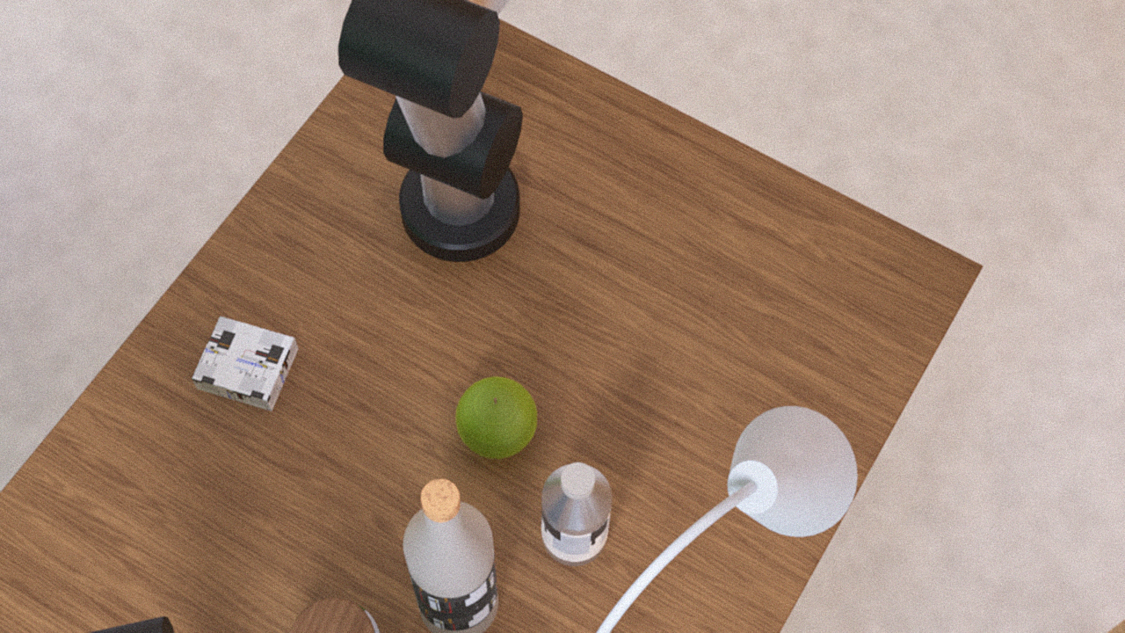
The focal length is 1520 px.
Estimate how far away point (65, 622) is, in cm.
143.8
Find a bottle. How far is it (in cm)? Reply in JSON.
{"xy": [576, 513], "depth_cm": 135.9}
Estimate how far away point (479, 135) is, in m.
1.450
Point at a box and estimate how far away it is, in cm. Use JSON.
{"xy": [245, 363], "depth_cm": 152.8}
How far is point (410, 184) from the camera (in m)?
1.615
